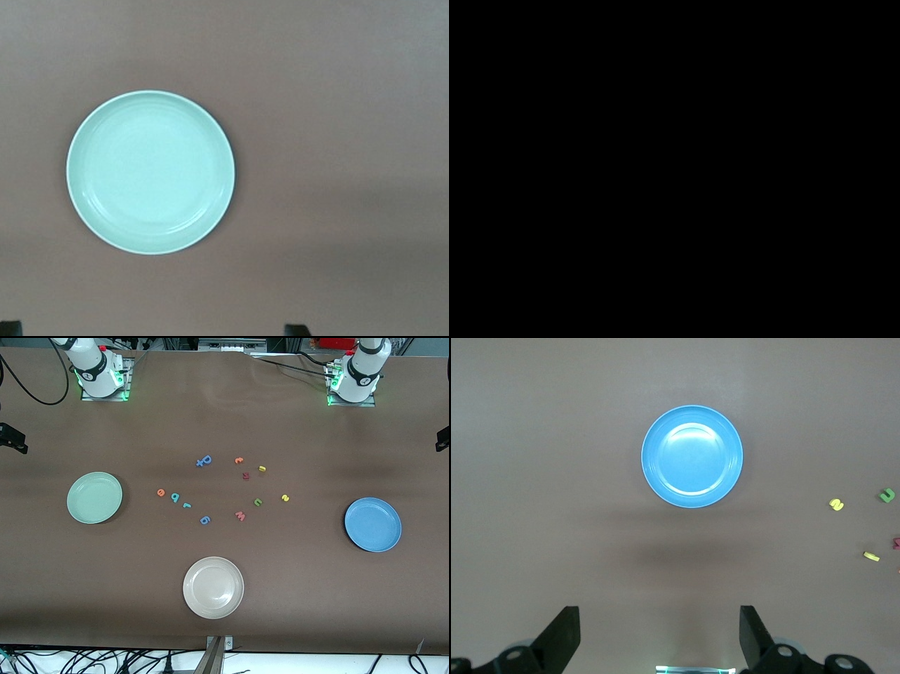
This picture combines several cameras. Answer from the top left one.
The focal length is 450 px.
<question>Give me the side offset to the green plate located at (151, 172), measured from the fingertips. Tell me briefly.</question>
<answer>Close to 2.9 centimetres left.</answer>
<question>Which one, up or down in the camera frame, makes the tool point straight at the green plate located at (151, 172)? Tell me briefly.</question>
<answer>Go up.</answer>
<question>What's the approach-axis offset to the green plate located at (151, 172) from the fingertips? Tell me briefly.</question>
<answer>The green plate located at (151, 172): 38.5 centimetres.</answer>
